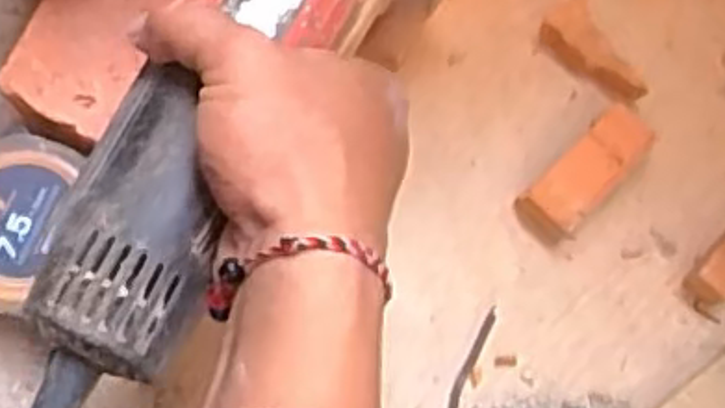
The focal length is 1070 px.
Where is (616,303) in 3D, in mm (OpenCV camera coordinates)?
(110, 43, 468)

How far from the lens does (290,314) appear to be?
0.939 ft

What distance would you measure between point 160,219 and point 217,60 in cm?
5.2

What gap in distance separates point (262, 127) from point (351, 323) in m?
0.064

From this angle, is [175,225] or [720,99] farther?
[720,99]

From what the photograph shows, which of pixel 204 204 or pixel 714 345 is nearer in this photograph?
pixel 204 204

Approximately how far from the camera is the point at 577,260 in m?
0.472

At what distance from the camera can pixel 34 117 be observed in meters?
0.432

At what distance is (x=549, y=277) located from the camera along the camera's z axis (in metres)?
0.468

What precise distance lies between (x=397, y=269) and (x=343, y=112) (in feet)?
0.500

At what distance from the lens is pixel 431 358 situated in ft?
1.497

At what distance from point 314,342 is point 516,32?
25.6 cm

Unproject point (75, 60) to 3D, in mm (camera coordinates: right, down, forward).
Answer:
(-117, -58, 433)

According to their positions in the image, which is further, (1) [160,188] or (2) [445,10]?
(2) [445,10]

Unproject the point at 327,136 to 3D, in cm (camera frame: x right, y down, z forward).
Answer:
(-1.0, -2.0, 31.1)

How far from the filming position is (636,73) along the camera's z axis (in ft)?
1.575

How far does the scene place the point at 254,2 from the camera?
0.348 metres

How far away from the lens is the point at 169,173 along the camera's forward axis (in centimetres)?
32.8

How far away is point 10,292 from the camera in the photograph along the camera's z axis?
1.387ft

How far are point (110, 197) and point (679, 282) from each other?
261 mm
